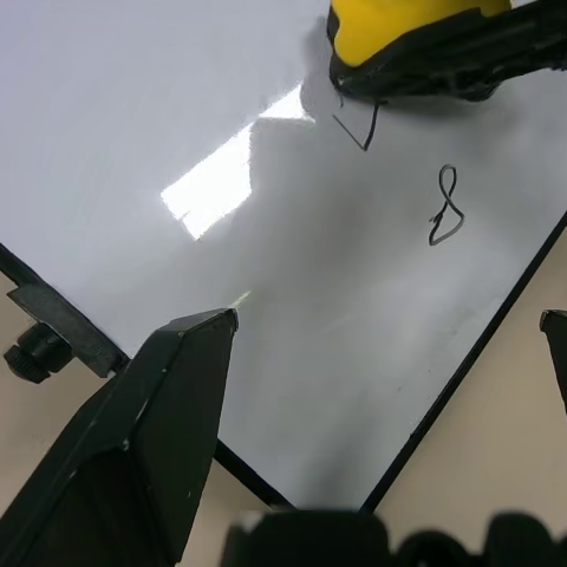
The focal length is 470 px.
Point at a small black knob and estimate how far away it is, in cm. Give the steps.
Location: (41, 353)
Edge pixels: (17, 375), (57, 336)
Size in pixels = √((57 − 17)² + (375 − 336)²) = 56 px
Physical size ≈ 1.4 cm
Distance from the camera = focal length × physical size / size in pixels = 470 × 1.4 / 56 = 11.8 cm
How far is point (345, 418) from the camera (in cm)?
16.3
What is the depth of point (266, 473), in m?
0.150
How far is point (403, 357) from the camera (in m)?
0.176
